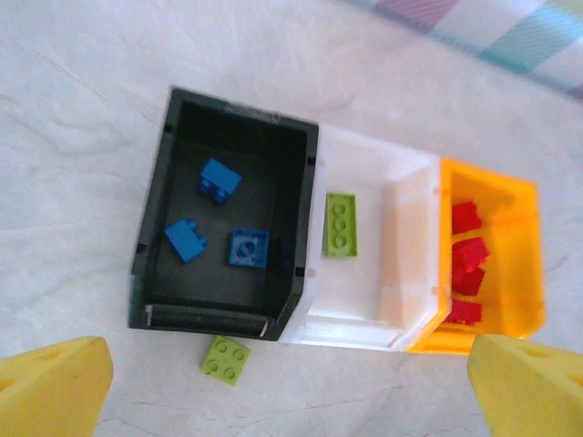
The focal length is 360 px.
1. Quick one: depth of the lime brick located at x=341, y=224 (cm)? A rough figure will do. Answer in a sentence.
The distance from the camera to the lime brick located at x=341, y=224 is 36 cm.
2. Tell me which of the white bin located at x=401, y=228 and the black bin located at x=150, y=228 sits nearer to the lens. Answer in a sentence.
For the white bin located at x=401, y=228 versus the black bin located at x=150, y=228, closer to the camera is the black bin.
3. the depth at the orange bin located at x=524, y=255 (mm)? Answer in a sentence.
The orange bin located at x=524, y=255 appears at a camera distance of 353 mm.
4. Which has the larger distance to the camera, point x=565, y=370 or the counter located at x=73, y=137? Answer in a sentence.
From the camera's viewpoint, the farther of point x=565, y=370 and the counter located at x=73, y=137 is the counter located at x=73, y=137.
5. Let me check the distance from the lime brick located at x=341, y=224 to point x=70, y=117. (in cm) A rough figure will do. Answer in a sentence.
The distance of the lime brick located at x=341, y=224 from point x=70, y=117 is about 27 cm.
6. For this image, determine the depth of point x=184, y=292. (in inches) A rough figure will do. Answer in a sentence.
From where the picture was taken, point x=184, y=292 is about 12 in away.
